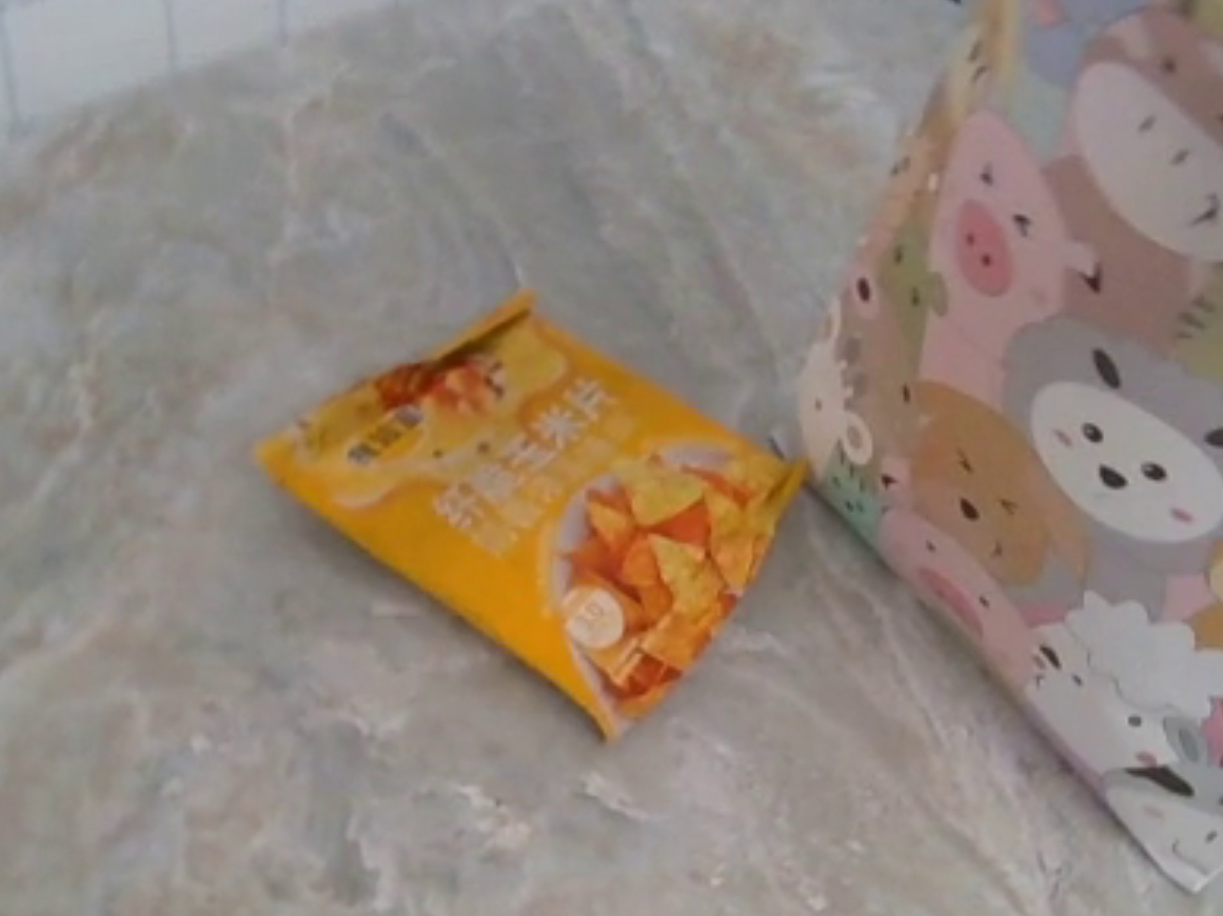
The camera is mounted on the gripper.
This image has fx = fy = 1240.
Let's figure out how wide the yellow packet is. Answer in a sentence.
The yellow packet is roughly 14.3 cm across.
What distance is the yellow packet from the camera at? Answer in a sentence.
The distance between the lens and the yellow packet is 40.6 cm.
